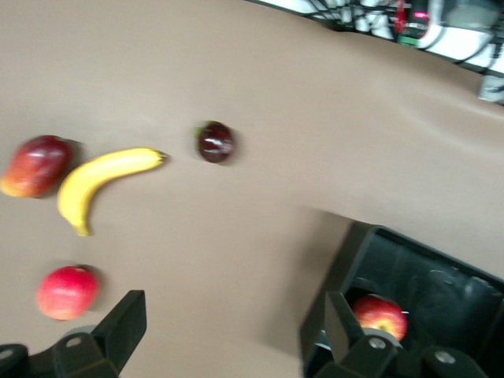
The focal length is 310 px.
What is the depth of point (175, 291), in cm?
51.4
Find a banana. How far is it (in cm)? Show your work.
Position in the image: (98, 181)
Opposite edges: (65, 218), (136, 148)
Apparent size = √((136 − 65)² + (218 − 148)²) = 100 px
Physical size ≈ 16.1 cm
Depth = focal length × physical size ÷ apparent size = 310 × 16.1 ÷ 100 = 49.9 cm
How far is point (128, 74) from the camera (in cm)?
48.6
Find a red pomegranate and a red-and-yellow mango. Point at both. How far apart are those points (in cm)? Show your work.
Red pomegranate: at (67, 292), depth ≈ 45.3 cm
Red-and-yellow mango: at (35, 164), depth ≈ 44.5 cm
Offset in the image plane ≈ 19.5 cm
Depth offset = 45.3 − 44.5 = 0.8 cm
Straight-line distance = √(offset in the image plane² + depth offset²) = √(19.5² + 0.8²) = 19.5 cm
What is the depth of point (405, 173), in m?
0.495
